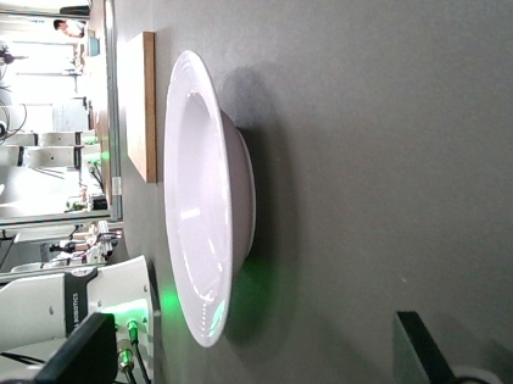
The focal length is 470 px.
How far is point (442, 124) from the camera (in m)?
0.153
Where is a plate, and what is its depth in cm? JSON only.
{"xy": [208, 177], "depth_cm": 39.5}
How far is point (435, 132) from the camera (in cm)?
15.6
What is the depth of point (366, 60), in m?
0.192
